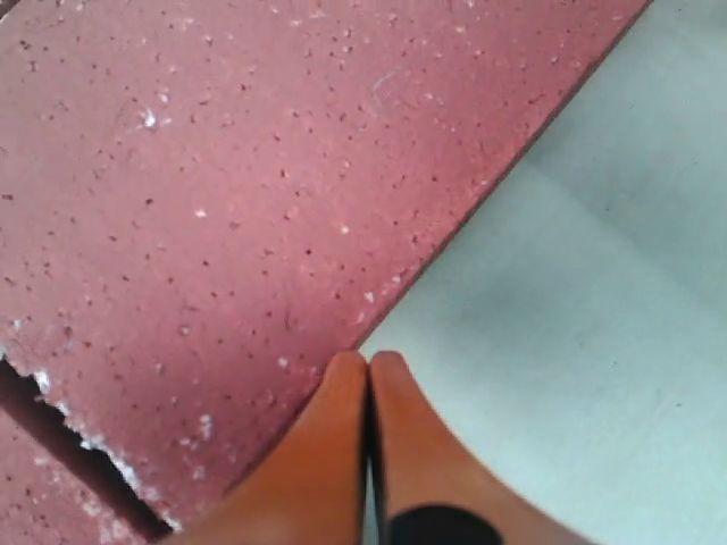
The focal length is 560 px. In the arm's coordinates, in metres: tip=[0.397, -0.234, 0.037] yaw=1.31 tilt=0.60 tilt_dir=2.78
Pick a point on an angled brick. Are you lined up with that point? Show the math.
Angled brick: at (227, 204)
Spot straight below the gripper: (368, 396)
Error right in the picture ≈ -0.033 m
Error up in the picture ≈ 0.042 m
Picture right, in the arm's axes = (cos(yaw), sin(yaw)) = (cos(1.31), sin(1.31)) = (0.258, 0.966)
Picture up, in the arm's axes = (-sin(yaw), cos(yaw)) = (-0.966, 0.258)
Move = error right * picture right + error up * picture up = -0.033 * (0.258, 0.966) + 0.042 * (-0.966, 0.258) = (-0.049, -0.021) m
Target = tip + move = (0.397, -0.234) + (-0.049, -0.021) = (0.348, -0.255) m
Length of the move = sqrt((-0.049)^2 + (-0.021)^2) = 0.053 m
Lined up (within 0.02 m)? 0.053 >= 0.02, so no
